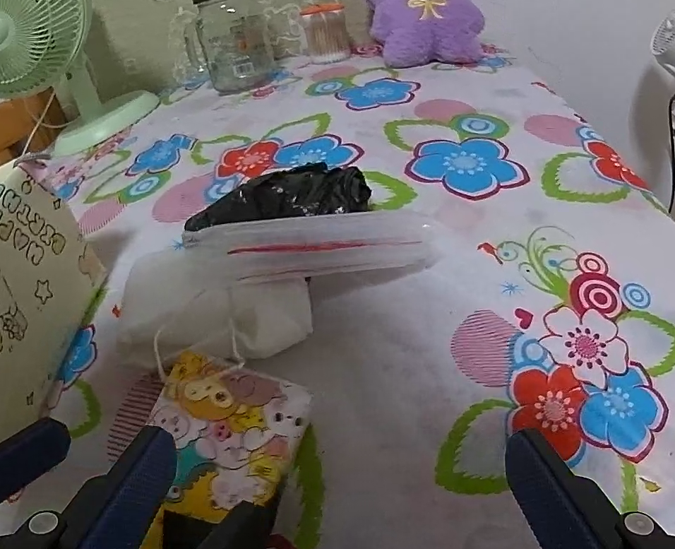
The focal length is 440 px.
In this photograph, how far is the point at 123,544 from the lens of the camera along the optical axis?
72 mm

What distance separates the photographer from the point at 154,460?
0.308 feet

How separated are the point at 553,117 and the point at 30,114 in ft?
2.590

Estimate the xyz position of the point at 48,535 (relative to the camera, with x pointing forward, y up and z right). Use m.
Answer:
(0.058, -0.048, -0.056)

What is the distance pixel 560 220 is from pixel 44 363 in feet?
0.957

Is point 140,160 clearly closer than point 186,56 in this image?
Yes

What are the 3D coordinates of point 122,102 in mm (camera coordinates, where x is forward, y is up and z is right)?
(558, 263, -318)

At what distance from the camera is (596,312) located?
171 mm

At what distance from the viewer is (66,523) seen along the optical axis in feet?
0.208

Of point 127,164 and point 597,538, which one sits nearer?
point 597,538

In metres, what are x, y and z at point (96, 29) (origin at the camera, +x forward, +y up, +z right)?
(0.553, 0.413, -0.392)

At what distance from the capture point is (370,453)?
145 millimetres

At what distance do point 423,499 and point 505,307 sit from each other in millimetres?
94

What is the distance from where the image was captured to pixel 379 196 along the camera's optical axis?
0.264 m

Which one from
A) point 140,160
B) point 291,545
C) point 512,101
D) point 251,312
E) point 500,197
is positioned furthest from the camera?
point 140,160

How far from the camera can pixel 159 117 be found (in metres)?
0.508

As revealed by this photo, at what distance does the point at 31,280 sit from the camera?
185mm

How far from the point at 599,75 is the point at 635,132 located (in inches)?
5.65

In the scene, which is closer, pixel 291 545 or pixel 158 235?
pixel 291 545

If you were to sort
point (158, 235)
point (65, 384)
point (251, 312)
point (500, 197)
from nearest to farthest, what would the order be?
1. point (251, 312)
2. point (65, 384)
3. point (500, 197)
4. point (158, 235)

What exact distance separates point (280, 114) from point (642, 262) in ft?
1.128

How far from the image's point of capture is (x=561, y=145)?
28.5cm

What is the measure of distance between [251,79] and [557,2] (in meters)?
0.478
